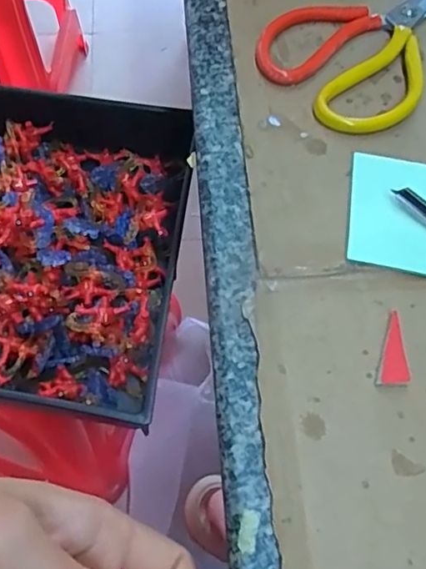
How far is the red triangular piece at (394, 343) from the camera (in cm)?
29.2
